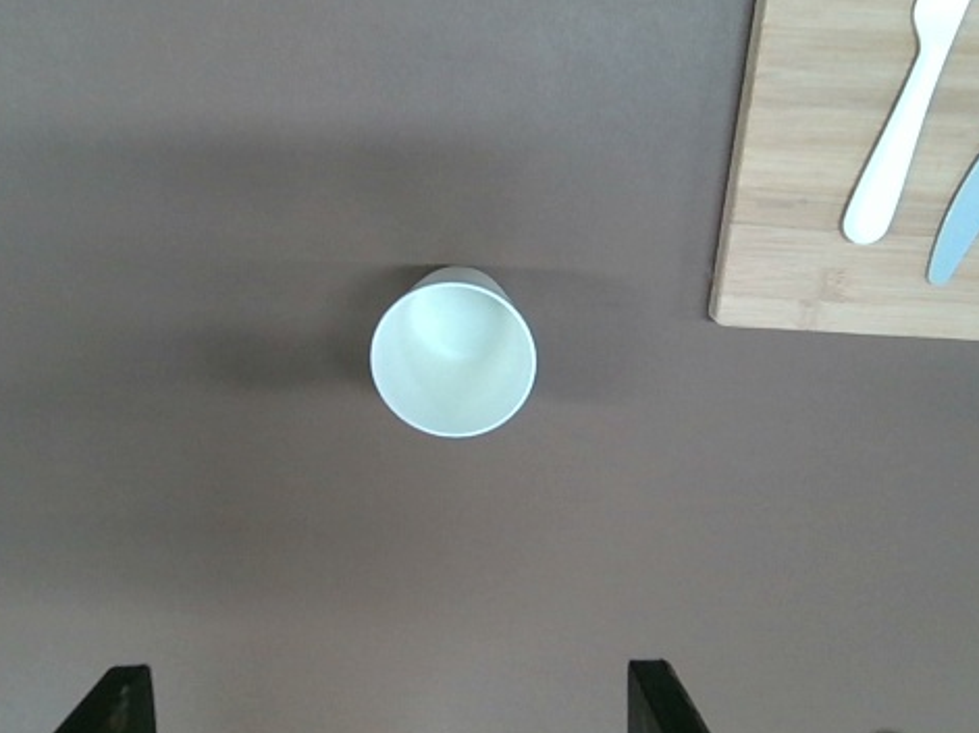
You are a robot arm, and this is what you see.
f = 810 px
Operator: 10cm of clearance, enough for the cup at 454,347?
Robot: Yes
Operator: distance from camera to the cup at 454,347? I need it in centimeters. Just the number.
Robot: 44.0
